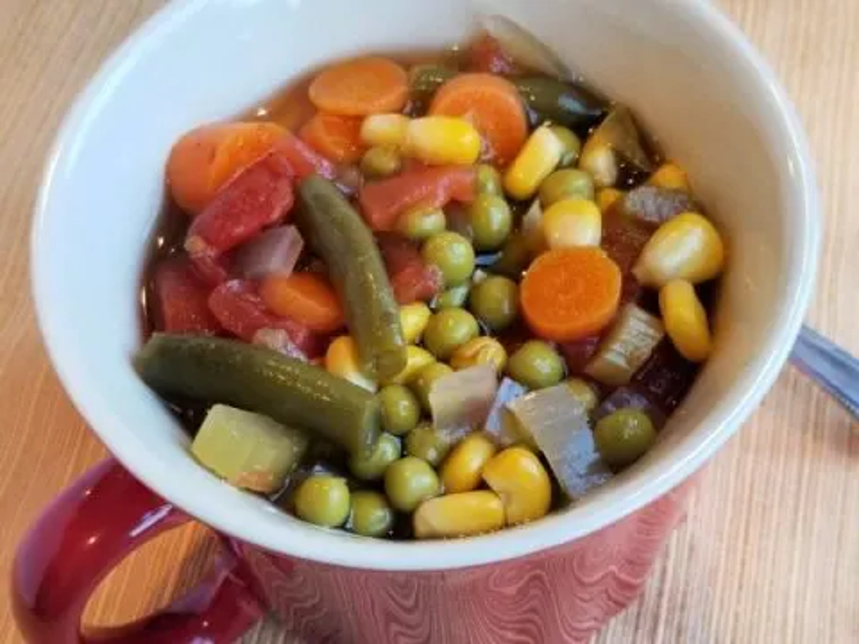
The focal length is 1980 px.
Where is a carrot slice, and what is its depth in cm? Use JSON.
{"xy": [215, 160], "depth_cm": 30.3}
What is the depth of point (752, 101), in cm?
27.7
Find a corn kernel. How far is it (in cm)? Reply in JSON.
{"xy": [459, 516], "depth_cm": 26.4}
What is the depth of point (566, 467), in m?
0.268
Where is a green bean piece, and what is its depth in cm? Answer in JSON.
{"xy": [262, 387], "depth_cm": 27.3}
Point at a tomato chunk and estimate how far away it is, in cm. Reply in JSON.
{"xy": [240, 213], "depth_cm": 29.8}
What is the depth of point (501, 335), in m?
0.296
